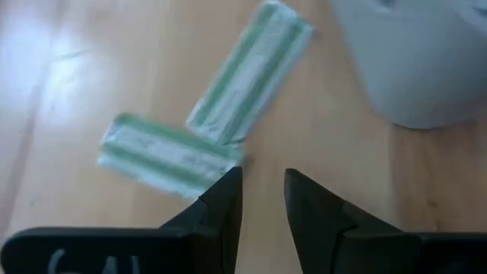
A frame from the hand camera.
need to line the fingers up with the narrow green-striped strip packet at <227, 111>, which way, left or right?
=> Left for the narrow green-striped strip packet at <227, 111>.
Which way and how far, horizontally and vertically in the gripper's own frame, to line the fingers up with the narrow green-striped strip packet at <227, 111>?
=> Shift 0.021 m to the left and 0.022 m up.
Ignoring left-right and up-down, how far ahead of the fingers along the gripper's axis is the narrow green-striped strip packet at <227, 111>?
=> 0.042 m more.
